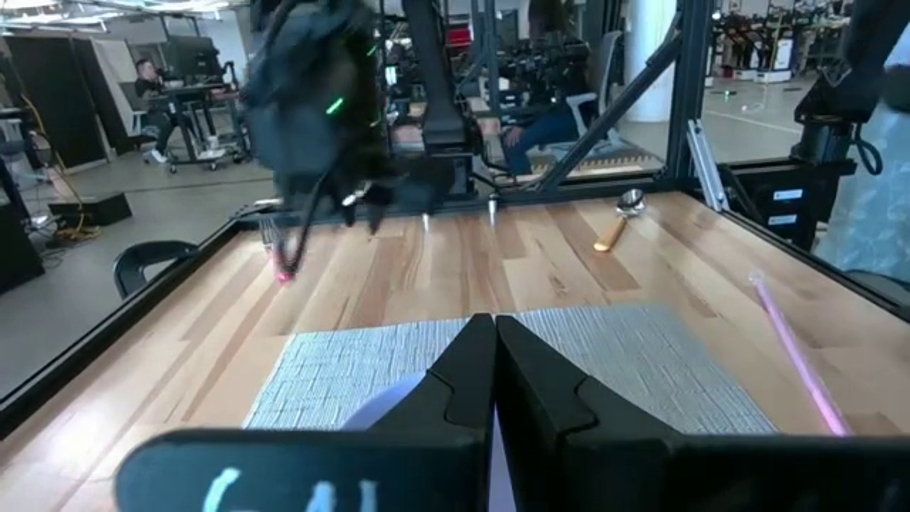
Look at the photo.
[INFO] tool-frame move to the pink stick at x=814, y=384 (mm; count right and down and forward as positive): (223, 124, 158)
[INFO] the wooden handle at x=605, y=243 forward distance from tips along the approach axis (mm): 399
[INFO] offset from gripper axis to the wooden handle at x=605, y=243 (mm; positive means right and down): (154, 106)
